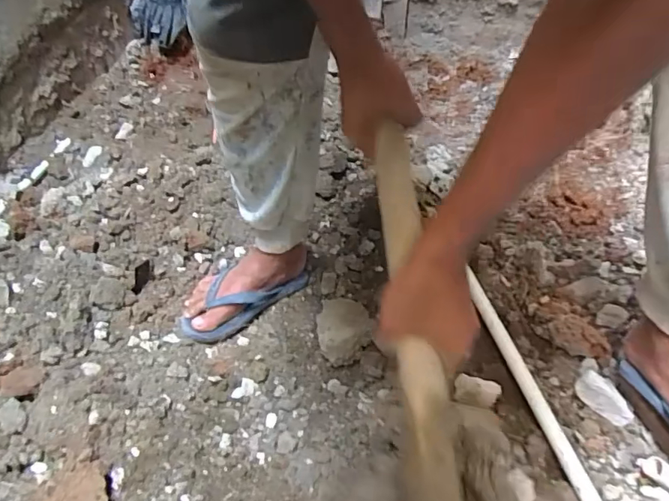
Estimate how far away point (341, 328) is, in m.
0.844
